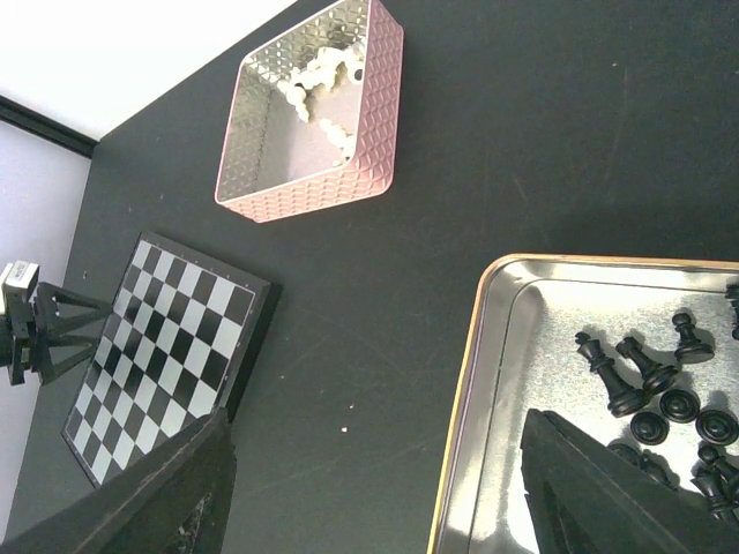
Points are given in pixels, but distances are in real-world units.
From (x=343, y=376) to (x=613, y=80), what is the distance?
0.272 m

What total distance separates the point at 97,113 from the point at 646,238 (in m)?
0.872

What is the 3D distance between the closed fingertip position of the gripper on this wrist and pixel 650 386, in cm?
18.1

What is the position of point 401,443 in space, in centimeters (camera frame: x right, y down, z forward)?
(2.4, 11.1, 30.2)

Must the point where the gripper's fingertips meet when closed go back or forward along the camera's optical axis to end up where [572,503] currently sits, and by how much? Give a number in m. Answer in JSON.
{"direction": "back", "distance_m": 0.023}

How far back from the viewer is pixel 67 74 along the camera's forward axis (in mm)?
700

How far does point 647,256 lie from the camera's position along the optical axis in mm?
246

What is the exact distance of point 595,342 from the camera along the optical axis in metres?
0.239

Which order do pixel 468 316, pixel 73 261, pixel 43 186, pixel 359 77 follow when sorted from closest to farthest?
pixel 468 316 < pixel 359 77 < pixel 73 261 < pixel 43 186

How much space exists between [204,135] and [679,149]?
51.9cm

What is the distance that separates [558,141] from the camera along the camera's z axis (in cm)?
29.3

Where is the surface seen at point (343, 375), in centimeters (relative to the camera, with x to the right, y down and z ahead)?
(-1.6, 7.4, 34.6)

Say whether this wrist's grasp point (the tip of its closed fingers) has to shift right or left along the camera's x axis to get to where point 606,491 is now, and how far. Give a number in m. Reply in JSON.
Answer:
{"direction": "right", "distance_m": 0.030}

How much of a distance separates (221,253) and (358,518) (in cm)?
30.2

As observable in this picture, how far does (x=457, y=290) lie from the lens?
0.308m

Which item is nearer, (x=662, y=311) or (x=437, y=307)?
(x=662, y=311)

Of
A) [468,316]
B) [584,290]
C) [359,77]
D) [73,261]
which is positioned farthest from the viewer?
[73,261]

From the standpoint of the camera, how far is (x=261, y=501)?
362 mm

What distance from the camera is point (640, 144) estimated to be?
10.33 inches

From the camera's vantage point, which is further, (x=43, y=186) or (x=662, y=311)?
(x=43, y=186)

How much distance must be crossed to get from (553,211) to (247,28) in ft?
1.705

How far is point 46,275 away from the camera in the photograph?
77.9 centimetres

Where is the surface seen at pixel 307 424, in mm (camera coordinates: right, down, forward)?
(-45, 114, 355)

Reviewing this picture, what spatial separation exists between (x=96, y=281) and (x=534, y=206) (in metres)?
0.632

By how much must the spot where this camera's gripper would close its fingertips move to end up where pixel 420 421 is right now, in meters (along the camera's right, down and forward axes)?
(0.034, 0.061, 0.203)

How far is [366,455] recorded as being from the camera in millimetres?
316
